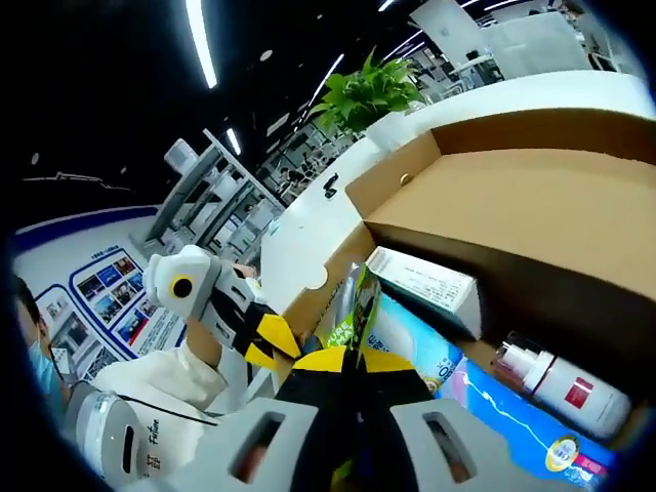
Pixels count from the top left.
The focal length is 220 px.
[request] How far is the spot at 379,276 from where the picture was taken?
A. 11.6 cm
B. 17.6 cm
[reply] B
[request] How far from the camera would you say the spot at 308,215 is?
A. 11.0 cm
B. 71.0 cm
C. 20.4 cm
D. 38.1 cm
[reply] B
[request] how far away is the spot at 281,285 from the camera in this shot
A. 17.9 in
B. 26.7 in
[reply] A
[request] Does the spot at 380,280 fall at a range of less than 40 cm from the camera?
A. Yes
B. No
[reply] A
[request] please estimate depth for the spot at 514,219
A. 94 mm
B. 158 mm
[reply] A
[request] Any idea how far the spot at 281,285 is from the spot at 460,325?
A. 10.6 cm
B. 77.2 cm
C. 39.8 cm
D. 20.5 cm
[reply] C
